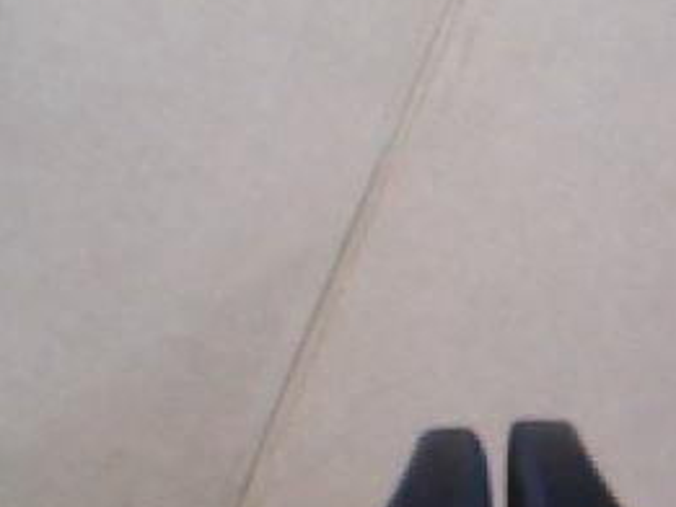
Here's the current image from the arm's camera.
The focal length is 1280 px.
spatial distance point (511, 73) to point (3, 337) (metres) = 0.137
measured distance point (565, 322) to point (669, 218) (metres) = 0.036
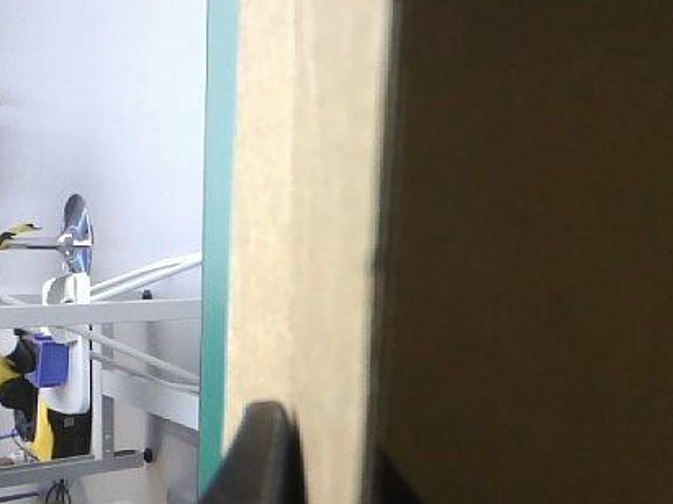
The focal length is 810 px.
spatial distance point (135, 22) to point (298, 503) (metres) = 2.420
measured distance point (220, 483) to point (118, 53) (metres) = 2.521
